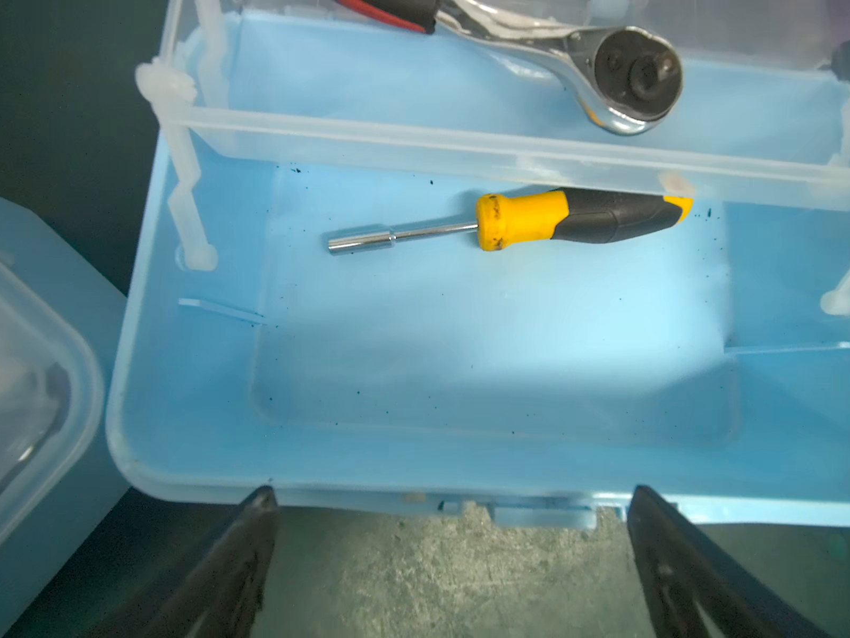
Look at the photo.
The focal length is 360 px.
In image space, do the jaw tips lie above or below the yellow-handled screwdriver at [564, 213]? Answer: below
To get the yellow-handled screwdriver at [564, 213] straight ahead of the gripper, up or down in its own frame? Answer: up
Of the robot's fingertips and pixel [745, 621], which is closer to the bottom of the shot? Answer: pixel [745, 621]
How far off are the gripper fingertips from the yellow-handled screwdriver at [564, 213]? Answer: 13.8 centimeters
